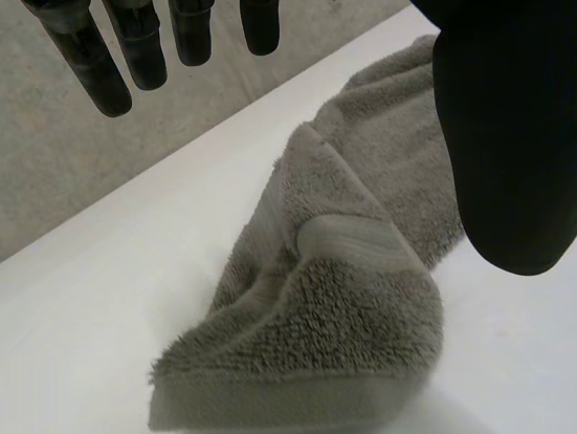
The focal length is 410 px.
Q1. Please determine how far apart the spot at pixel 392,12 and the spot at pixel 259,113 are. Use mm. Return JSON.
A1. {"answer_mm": 353}

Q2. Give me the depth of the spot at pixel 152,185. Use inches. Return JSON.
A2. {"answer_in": 23.0}

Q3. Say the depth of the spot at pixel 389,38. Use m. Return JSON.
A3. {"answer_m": 0.682}

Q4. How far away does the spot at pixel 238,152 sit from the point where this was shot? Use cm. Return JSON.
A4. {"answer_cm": 56.5}

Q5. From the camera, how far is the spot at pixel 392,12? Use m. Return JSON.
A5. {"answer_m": 0.773}

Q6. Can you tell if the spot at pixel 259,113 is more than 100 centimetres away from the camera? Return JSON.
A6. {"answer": false}

